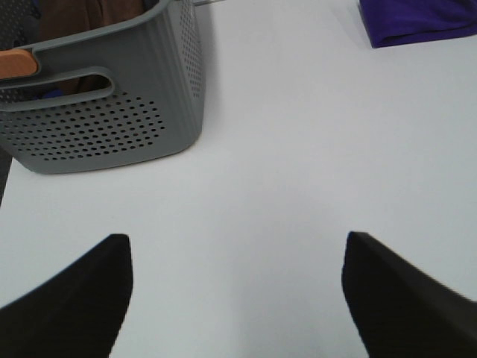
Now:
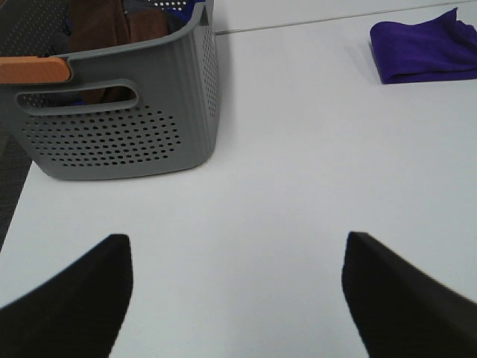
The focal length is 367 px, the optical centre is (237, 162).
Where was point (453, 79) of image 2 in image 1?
[446, 38]
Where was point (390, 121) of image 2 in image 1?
[383, 88]
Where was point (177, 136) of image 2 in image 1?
[160, 122]
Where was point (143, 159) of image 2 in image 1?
[127, 148]
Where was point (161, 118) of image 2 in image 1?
[141, 105]
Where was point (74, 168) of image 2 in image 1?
[56, 162]
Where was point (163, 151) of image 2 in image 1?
[147, 137]
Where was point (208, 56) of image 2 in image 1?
[186, 32]
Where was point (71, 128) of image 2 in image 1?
[47, 122]
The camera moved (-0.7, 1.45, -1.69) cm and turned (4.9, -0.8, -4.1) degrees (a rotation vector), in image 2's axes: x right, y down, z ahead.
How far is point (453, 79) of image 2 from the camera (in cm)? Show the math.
Same point in image 1: (446, 38)
Lens distortion: small
Without the rotation = (446, 38) rotated by (-4.9, 0.8, 4.1) degrees = (455, 86)
Parallax in y = 86 - 79 = 7 px, too small to triangulate
Depth ≈ 54.7 cm
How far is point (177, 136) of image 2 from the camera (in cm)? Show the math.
Same point in image 1: (160, 122)
Lens distortion: small
Without the rotation = (160, 122) rotated by (-4.9, 0.8, 4.1) degrees = (168, 148)
Parallax in y = 148 - 136 = 12 px
Pixels from centre = 148 - 162 = -14 px
Depth = (focal length × move down - pixels from centre × move ahead) / parallax = (367 × 1.45 - (-14) × (-1.69)) / 12 = (532.15 - 23.66) / 12 = 508.49 / 12 = 42.4 cm
